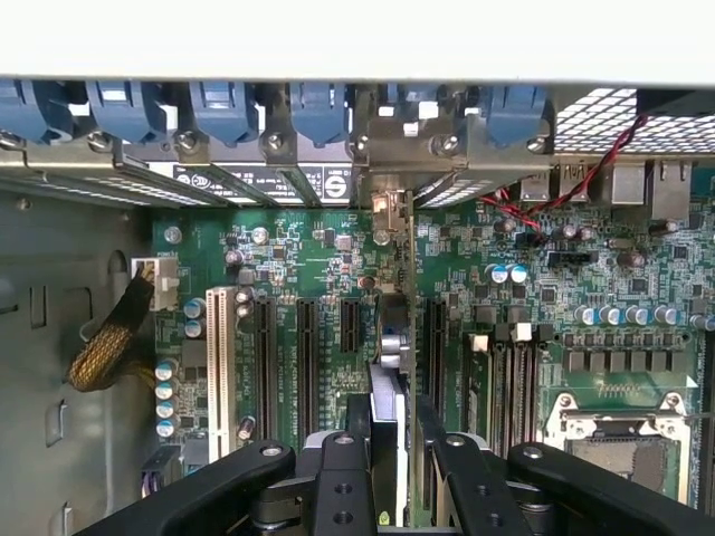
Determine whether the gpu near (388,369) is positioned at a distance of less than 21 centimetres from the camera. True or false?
True

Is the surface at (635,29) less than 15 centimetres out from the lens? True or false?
True

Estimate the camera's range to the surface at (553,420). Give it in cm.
21.8 centimetres

